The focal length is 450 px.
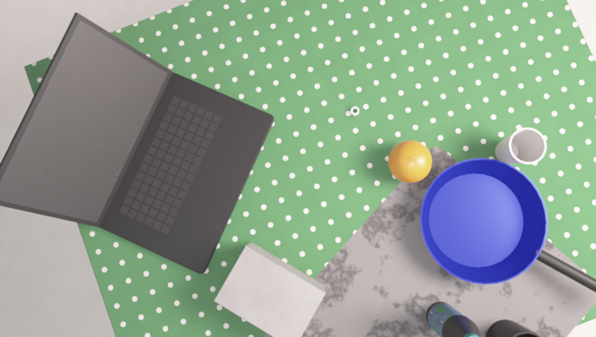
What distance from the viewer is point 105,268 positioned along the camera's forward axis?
920 millimetres

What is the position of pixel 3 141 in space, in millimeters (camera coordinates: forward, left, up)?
(1667, 1091, 100)

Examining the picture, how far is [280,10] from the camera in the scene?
0.957m

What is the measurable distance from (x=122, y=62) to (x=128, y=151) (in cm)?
17.7

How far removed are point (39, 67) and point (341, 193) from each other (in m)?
0.696

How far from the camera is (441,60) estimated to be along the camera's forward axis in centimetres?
93.6

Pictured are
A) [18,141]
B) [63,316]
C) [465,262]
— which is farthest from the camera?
[63,316]

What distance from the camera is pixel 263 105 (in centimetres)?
93.9

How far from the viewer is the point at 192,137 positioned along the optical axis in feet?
3.035

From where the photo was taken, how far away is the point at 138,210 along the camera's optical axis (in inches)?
36.09

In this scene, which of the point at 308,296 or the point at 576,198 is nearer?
the point at 308,296

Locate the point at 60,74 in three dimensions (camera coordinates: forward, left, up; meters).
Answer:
(0.776, 0.409, 0.163)

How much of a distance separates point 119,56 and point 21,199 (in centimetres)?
30.8

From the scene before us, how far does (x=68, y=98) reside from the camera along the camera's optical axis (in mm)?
798

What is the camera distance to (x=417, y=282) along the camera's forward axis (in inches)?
35.33

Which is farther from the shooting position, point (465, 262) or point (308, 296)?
point (465, 262)

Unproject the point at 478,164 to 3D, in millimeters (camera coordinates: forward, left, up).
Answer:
(883, -355, 8)

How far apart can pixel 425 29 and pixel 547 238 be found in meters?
0.489

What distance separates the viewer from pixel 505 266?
87.6 cm

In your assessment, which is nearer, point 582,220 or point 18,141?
point 18,141

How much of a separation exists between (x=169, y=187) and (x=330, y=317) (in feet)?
1.367

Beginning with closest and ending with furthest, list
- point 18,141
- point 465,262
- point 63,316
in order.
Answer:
1. point 18,141
2. point 465,262
3. point 63,316

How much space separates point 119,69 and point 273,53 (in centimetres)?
30.8
